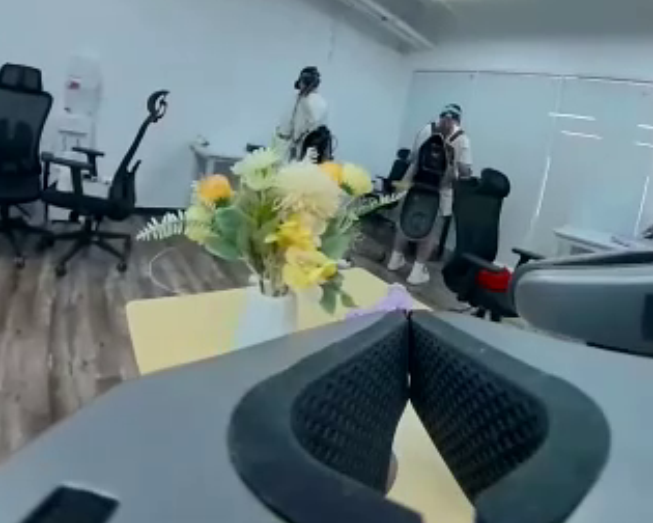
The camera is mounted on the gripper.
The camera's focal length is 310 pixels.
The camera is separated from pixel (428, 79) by 4.2 metres.
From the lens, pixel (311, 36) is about 3.4 metres away.
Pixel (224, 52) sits 3.0 metres from the camera.
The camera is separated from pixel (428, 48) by 4.0 metres.
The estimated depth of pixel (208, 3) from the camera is 2.6 metres.
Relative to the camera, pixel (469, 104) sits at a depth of 3.7 metres.
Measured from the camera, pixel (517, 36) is 2.9 metres away.
